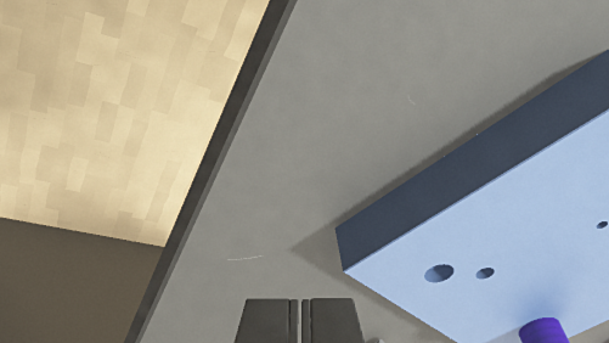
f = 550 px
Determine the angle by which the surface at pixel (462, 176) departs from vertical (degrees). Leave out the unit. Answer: 0
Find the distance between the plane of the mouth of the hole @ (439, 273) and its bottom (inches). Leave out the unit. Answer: 0.3
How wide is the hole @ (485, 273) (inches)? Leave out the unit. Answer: 0.4
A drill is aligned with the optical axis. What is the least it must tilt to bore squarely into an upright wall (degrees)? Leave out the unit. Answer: 46
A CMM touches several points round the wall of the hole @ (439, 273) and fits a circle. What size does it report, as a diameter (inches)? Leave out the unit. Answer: 0.5
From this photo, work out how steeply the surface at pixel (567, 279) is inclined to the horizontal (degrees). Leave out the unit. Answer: 0
